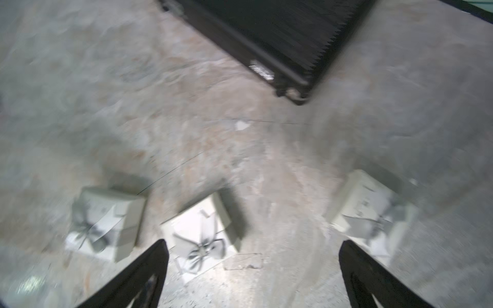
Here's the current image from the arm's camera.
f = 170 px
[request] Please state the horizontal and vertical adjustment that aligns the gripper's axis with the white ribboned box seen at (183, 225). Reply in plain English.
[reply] It's 0.083 m left and 0.081 m down.
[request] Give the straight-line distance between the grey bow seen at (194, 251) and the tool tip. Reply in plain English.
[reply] Roughly 0.143 m.
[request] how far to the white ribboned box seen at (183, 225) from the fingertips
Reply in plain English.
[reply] That's about 0.146 m.
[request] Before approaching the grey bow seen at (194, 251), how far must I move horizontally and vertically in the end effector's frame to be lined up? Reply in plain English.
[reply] It's 0.069 m left and 0.103 m down.
